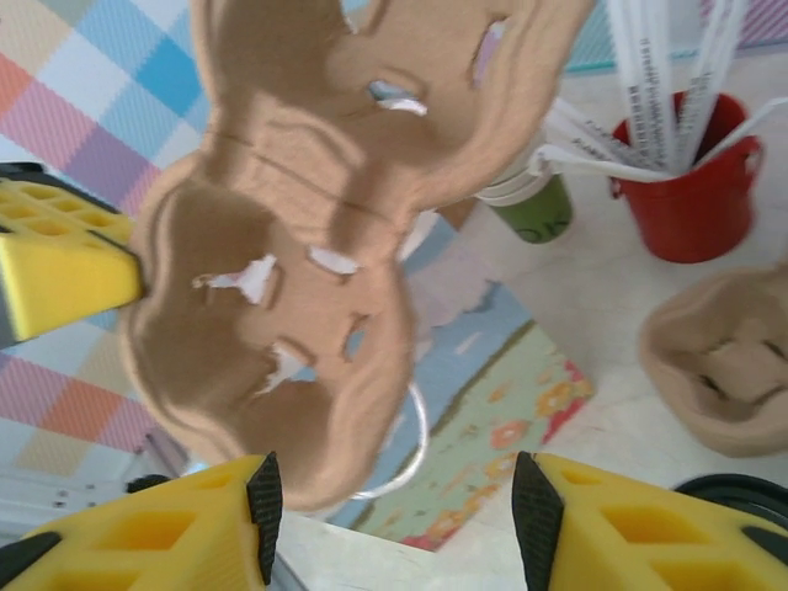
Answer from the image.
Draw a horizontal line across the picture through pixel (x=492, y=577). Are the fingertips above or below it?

above

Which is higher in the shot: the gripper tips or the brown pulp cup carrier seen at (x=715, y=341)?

the brown pulp cup carrier seen at (x=715, y=341)

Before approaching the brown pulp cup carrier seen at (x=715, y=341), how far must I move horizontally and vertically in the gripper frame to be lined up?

23.2 cm right, then 10.8 cm down

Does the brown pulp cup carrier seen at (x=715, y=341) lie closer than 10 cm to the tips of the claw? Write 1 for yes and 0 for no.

0

